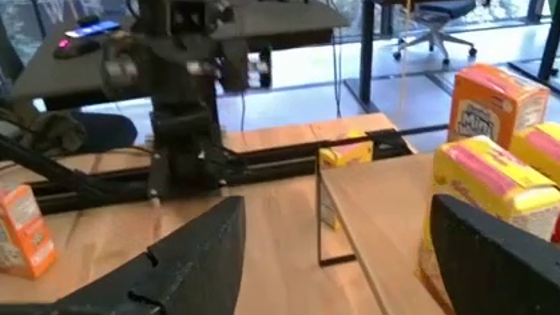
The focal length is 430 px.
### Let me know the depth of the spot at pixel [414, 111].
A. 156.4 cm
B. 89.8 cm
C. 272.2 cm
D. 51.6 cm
C

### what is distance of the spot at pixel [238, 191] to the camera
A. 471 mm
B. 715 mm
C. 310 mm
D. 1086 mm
B

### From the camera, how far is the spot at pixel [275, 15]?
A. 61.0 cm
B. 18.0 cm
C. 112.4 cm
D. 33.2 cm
C

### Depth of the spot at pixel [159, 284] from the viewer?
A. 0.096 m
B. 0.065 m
B

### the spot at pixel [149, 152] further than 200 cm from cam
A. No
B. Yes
A

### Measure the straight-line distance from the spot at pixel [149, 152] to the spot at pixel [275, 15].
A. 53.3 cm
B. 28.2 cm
A

